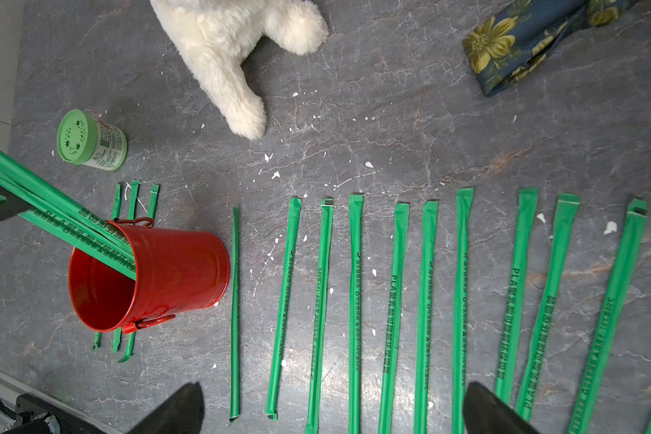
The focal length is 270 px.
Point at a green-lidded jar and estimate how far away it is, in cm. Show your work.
Position in the image: (90, 141)
Edge pixels: (85, 164), (99, 121)
Span in pixels = √((99 - 85)² + (164 - 121)²) = 45 px
True span ≈ 5.9 cm
Distance from the camera = focal length × true span / span in pixels = 270 × 5.9 / 45 = 35.4 cm
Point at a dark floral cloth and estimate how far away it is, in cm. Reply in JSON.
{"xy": [510, 42], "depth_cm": 22.5}
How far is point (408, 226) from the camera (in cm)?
26.7
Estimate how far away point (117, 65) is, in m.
0.418
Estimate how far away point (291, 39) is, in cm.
29.3
